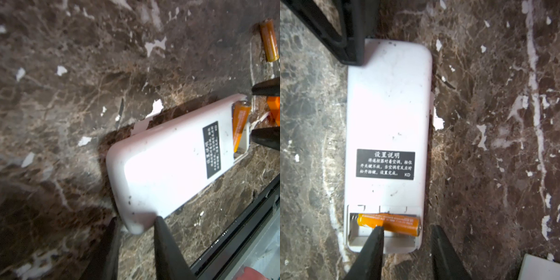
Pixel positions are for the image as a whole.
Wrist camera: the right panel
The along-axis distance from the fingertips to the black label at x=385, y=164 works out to 2.4 cm.
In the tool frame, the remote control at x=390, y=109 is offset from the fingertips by 0.9 cm to the left, 6.2 cm up and 3.6 cm forward.
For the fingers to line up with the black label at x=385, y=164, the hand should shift 1.2 cm to the left.
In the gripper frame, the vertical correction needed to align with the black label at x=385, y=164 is 3.2 cm up.
